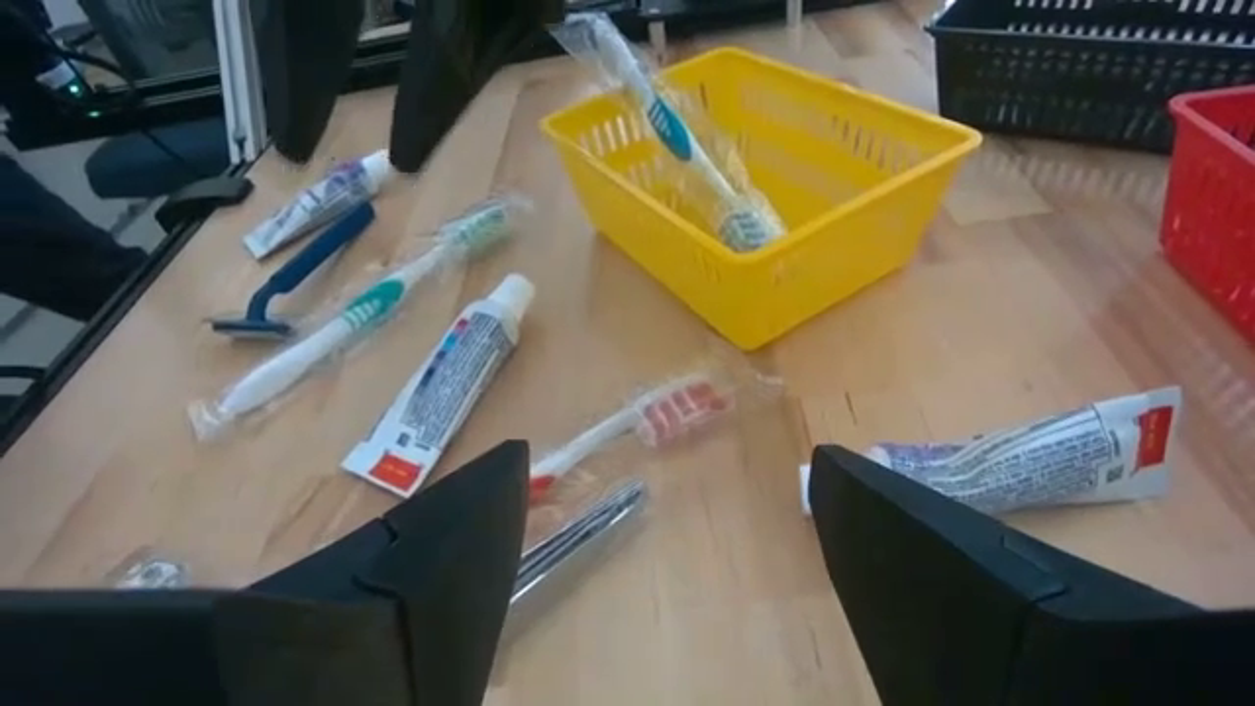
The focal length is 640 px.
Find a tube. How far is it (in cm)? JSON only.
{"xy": [395, 459], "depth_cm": 23.5}
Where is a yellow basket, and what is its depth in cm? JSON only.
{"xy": [852, 157], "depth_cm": 27.7}
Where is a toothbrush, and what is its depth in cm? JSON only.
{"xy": [481, 228], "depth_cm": 32.5}
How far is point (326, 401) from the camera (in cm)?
26.9
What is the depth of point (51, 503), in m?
0.253
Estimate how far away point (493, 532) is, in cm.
8.6
